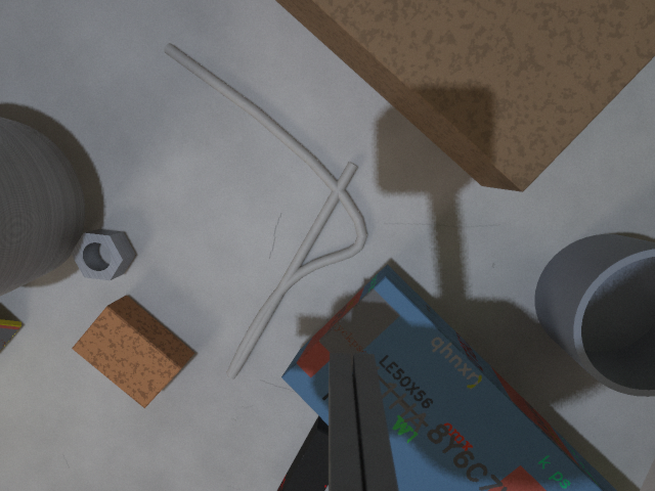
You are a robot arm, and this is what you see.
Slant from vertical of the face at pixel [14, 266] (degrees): 3 degrees
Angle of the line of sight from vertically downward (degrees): 12 degrees
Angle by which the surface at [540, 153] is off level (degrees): 0 degrees
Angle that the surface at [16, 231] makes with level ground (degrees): 88 degrees
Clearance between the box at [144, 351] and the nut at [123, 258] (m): 0.012 meters
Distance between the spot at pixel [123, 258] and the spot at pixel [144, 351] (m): 0.053 meters
